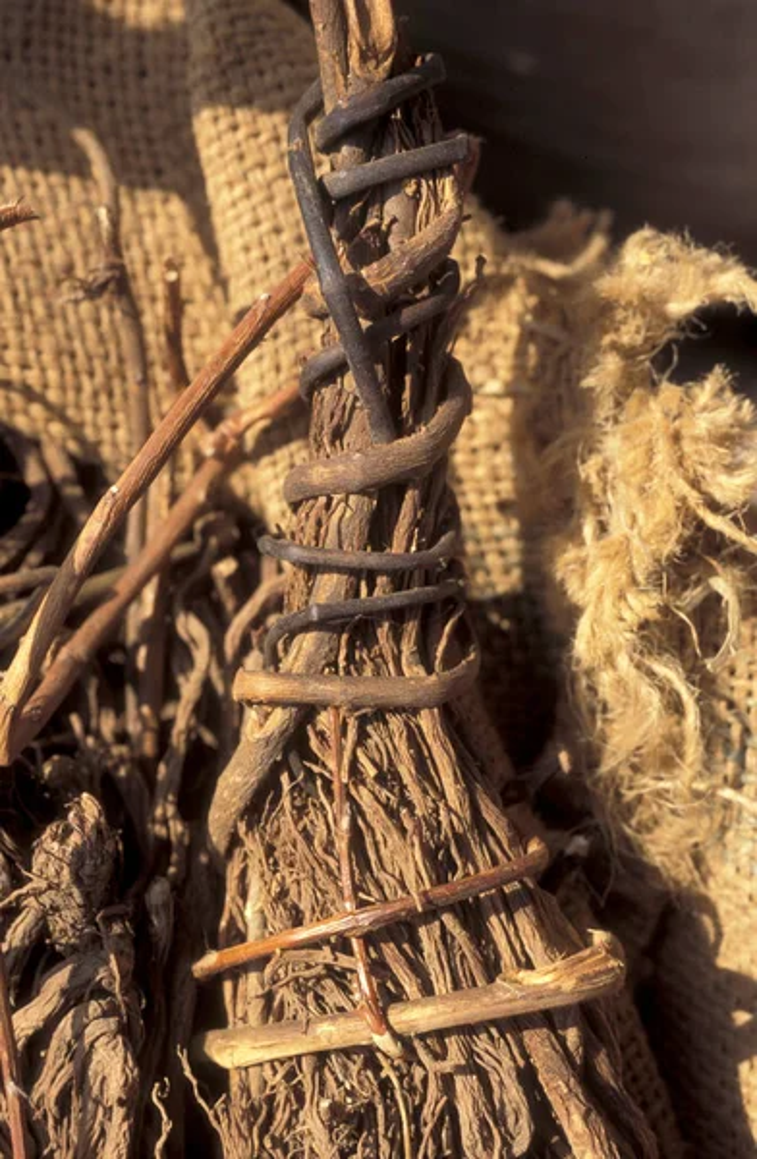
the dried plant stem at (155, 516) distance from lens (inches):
13.3
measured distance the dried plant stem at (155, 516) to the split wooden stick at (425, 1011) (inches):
4.5
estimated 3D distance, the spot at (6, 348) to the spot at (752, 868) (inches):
6.7
